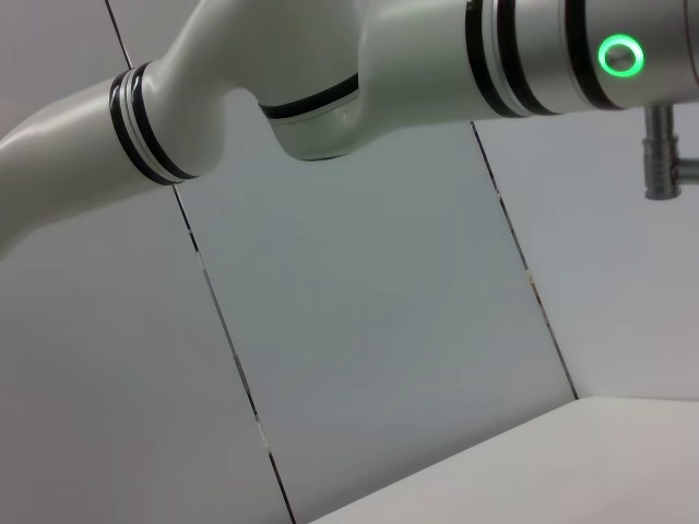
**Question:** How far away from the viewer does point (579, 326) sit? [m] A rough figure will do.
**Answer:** 0.82 m or so.

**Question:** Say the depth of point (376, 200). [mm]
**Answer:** Estimated at 828 mm.

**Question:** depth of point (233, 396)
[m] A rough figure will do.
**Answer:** Estimated at 0.75 m.

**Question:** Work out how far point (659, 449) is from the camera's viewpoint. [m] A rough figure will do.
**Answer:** The camera is 0.62 m from point (659, 449).

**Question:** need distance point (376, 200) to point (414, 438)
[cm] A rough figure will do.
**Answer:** 30 cm

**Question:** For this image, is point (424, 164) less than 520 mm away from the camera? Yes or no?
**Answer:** No.

